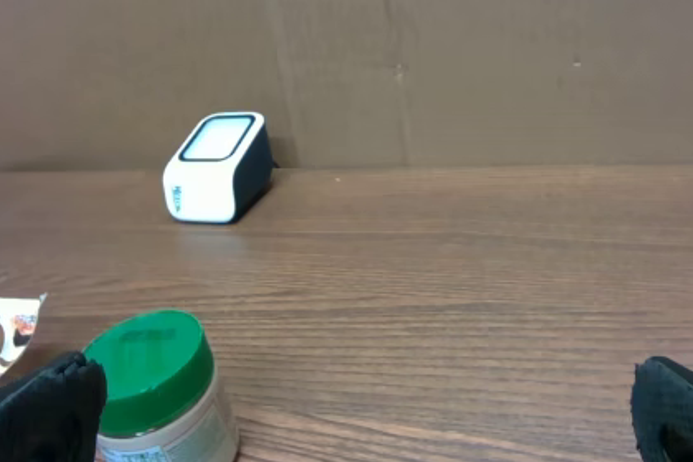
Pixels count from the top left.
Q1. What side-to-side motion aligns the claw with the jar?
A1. Left 10.3 cm

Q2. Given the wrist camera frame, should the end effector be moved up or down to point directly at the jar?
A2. Down

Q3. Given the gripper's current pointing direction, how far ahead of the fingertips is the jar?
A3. 11.3 cm

